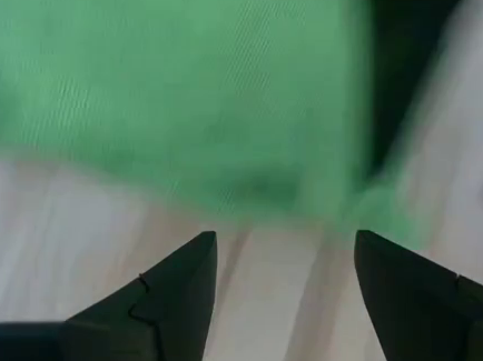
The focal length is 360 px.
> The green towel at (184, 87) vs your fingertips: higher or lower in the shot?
Higher
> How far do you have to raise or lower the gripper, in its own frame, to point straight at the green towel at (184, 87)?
Up: 1.6 in
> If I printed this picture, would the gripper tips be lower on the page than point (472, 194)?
Yes
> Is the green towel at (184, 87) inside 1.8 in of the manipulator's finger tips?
No
